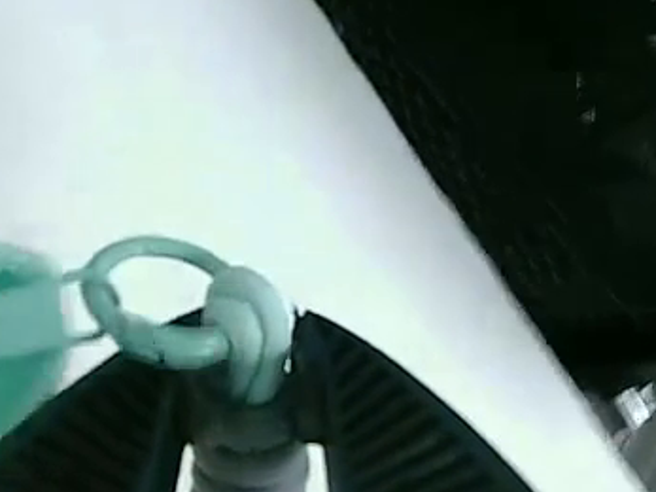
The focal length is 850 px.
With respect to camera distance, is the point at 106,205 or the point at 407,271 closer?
the point at 106,205

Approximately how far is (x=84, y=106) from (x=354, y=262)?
14.5cm

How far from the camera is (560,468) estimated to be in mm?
451

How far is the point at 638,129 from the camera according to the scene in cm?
48.5

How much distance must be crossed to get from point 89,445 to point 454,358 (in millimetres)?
342

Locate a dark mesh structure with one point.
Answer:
(655, 40)

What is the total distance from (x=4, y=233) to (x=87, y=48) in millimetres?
92

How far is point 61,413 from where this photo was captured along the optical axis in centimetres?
10.6

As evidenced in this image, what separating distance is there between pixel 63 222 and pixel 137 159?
4.4 cm

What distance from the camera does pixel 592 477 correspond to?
464 millimetres

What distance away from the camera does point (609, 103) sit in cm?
48.9

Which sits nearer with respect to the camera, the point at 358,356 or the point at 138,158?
the point at 358,356

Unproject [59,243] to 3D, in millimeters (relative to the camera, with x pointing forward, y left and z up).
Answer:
(323, 103, 1)

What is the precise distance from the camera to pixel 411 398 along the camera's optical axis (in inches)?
4.51

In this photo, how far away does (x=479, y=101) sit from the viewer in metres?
0.563

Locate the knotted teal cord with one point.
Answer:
[239,341]

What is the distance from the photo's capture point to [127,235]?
0.342 metres

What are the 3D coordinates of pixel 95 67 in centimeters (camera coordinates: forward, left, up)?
(35.4, 9.9, 7.6)

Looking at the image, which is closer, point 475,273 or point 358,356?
point 358,356
